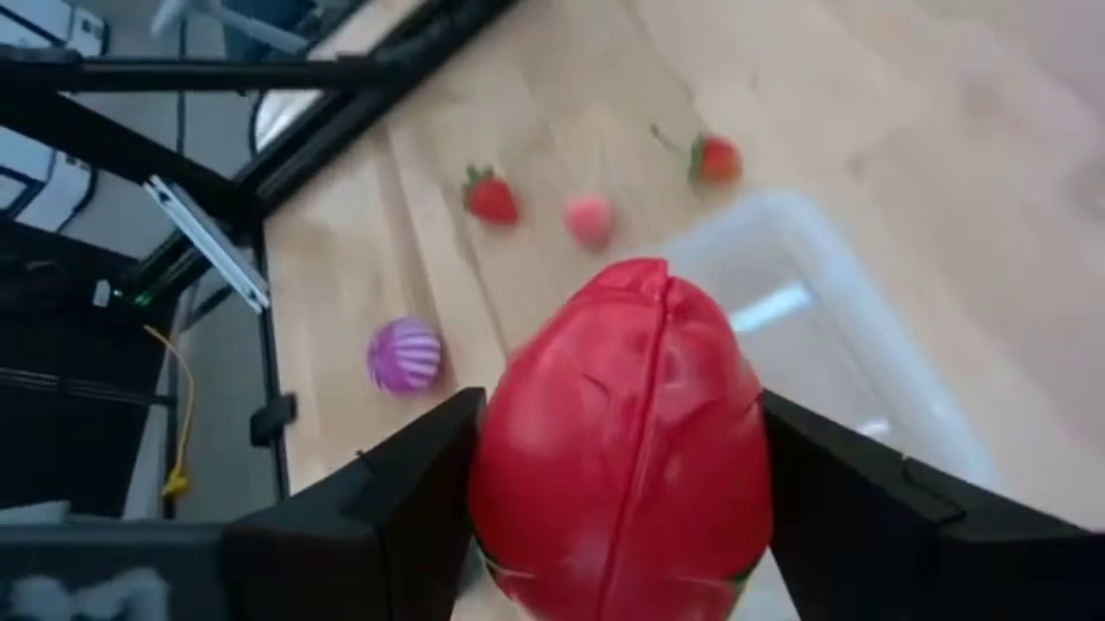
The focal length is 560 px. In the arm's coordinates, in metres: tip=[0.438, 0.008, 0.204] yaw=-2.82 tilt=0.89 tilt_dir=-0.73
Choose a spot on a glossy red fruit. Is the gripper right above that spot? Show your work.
Glossy red fruit: pixel (624, 444)
Spot straight below the gripper: (608, 408)
Gap right in the picture ~ 0.018 m
Gap up in the picture ~ -0.012 m
Picture right, in the arm's axes = (cos(yaw), sin(yaw)) = (cos(-2.82), sin(-2.82)) = (-0.949, -0.316)
Picture up, in the arm's axes = (-sin(yaw), cos(yaw)) = (0.316, -0.949)
Move = gap right * picture right + gap up * picture up = 0.018 * (-0.949, -0.316) + (-0.012) * (0.316, -0.949) = (-0.021, 0.006) m
Goal = tip + move = (0.438, 0.008) + (-0.021, 0.006) = (0.417, 0.014) m
Length of the move = sqrt((-0.021)**2 + 0.006**2) = 0.022 m
Lined up (within 0.02 m)? 0.022 >= 0.02, so no
